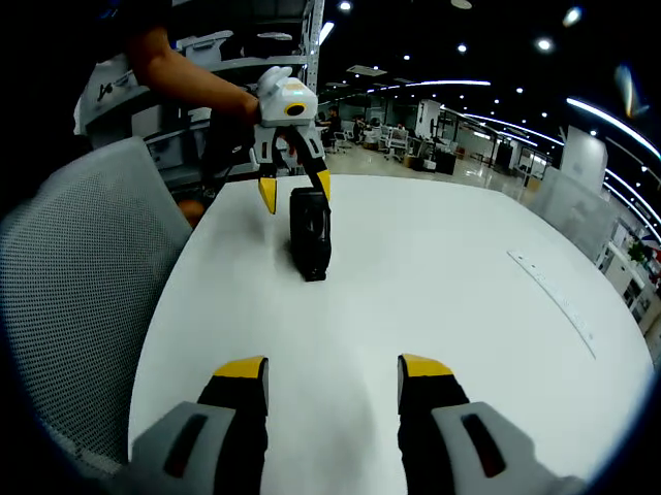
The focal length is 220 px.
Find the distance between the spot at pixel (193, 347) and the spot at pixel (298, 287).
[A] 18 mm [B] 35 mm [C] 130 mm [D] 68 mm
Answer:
[C] 130 mm
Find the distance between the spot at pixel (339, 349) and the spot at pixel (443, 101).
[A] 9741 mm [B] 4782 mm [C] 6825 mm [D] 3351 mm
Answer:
[C] 6825 mm
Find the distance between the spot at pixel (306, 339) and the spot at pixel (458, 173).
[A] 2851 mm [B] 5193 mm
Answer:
[B] 5193 mm
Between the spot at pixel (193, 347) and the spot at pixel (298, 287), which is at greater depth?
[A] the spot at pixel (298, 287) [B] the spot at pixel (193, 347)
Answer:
[A] the spot at pixel (298, 287)
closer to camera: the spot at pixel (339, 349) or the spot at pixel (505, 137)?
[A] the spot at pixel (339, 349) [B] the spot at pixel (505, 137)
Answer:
[A] the spot at pixel (339, 349)
